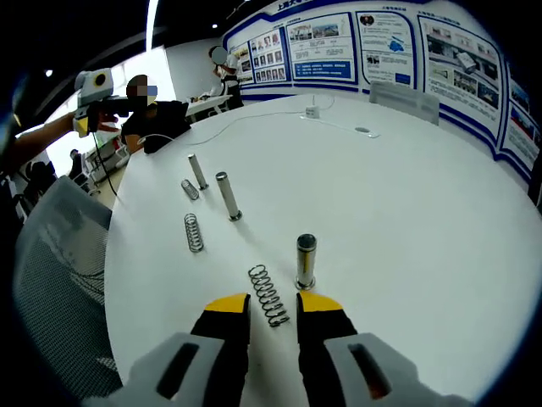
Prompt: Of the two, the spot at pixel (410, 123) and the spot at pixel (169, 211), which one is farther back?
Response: The spot at pixel (410, 123).

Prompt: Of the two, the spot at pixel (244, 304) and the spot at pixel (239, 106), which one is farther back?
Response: The spot at pixel (239, 106).

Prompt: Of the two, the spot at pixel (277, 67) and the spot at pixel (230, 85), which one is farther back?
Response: The spot at pixel (277, 67).

